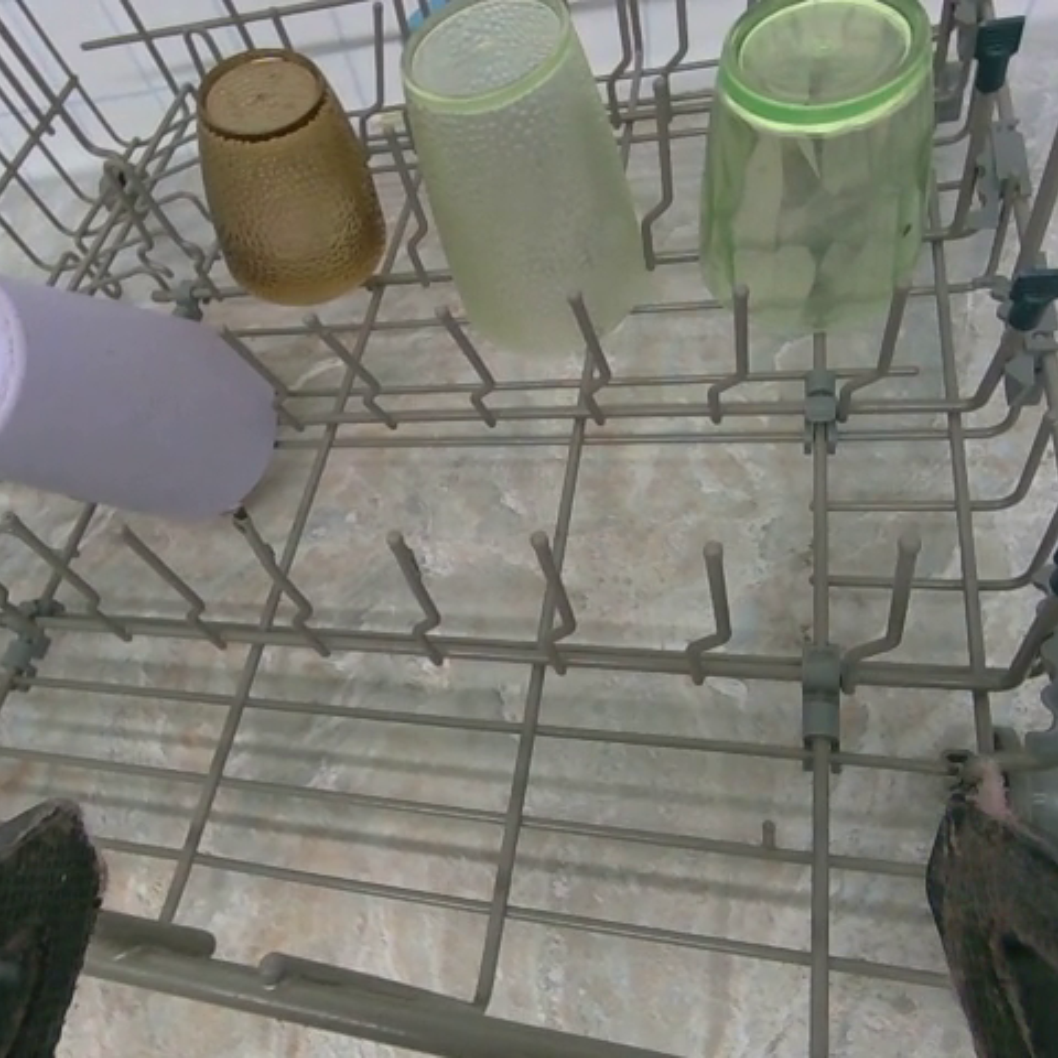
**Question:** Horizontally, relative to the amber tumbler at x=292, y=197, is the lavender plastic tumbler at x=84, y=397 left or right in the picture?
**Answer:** left

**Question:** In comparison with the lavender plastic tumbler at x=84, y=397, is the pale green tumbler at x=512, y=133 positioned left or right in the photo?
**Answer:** right

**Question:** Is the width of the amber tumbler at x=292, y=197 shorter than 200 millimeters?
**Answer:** yes

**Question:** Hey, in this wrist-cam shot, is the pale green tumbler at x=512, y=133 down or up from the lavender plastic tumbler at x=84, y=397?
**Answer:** up

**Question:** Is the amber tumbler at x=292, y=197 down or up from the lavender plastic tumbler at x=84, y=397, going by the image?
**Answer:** up

